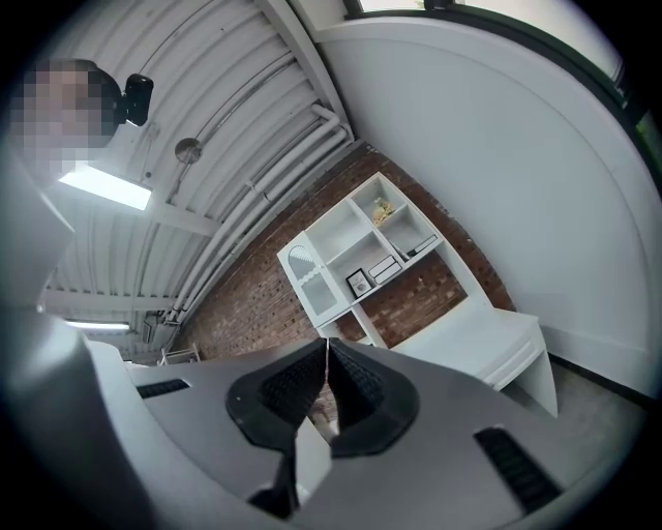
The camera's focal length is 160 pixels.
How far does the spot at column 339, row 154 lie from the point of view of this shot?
About 1483 mm

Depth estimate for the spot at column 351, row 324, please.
About 1222 mm

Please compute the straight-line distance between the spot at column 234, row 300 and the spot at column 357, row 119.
About 2505 mm

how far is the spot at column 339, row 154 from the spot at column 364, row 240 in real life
About 1116 mm

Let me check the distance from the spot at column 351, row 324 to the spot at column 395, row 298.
About 415 mm

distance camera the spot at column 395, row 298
About 1129 mm

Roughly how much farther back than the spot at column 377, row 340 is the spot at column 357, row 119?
About 258 mm

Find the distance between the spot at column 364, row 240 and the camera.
About 1043 mm

